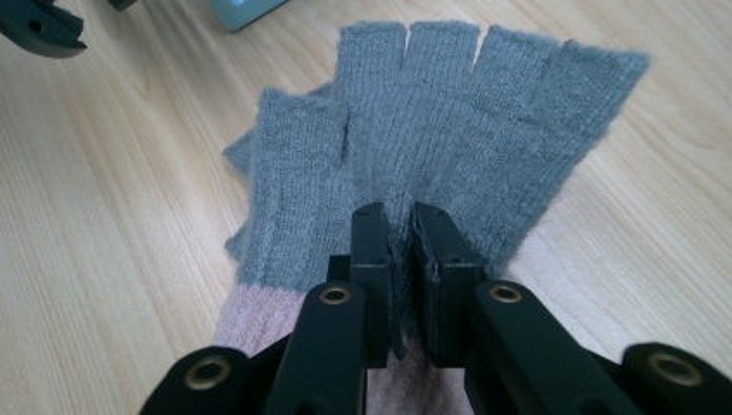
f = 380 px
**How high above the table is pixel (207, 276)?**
0.0 centimetres

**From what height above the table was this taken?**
17.8 centimetres

